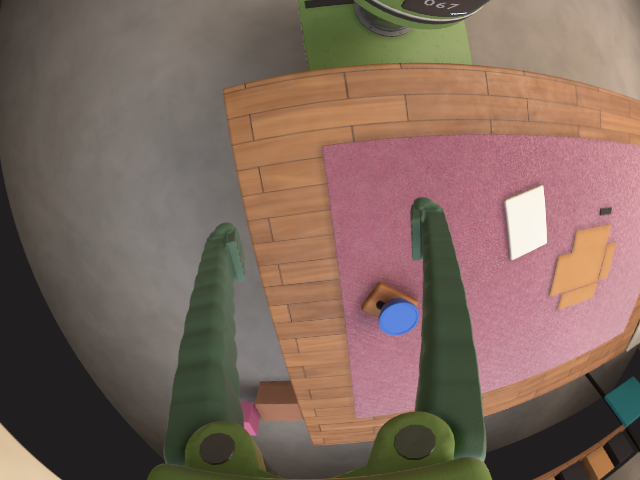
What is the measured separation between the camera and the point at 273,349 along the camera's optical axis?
5.729 ft

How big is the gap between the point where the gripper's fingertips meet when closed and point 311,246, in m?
0.438

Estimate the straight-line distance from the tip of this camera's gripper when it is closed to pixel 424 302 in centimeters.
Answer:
13.6

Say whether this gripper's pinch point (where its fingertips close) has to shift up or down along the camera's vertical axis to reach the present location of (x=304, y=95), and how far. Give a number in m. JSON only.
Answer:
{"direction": "up", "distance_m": 0.299}

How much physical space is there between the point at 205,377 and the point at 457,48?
0.982 meters

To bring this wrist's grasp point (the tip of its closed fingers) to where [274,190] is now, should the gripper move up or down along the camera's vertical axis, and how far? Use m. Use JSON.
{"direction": "up", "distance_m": 0.104}

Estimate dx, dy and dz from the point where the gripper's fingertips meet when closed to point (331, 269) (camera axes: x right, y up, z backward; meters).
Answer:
(0.024, -0.079, -0.459)

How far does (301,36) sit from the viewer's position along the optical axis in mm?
1088

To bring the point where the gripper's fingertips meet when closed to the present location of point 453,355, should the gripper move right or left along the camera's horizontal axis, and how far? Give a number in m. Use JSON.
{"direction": "right", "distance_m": 0.036}

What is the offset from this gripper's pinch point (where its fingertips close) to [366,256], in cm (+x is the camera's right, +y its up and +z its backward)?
(10.7, -4.6, -43.7)

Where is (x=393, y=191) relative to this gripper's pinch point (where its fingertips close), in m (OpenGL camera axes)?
(0.160, 0.102, -0.378)

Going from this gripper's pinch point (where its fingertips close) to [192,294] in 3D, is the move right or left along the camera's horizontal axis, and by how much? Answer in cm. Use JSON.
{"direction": "left", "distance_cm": 6.9}

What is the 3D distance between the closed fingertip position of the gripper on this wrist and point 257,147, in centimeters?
42.9

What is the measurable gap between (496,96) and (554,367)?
1162 millimetres

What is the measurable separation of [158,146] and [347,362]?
137.0cm

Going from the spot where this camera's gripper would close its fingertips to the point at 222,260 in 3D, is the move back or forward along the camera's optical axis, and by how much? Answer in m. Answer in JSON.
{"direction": "back", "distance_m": 0.061}

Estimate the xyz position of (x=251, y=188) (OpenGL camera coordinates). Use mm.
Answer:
(-155, 117, -622)

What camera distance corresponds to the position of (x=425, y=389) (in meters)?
0.066

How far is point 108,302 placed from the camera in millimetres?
1673

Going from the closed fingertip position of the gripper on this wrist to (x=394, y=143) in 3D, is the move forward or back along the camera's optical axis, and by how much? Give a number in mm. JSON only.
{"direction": "forward", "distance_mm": 339}
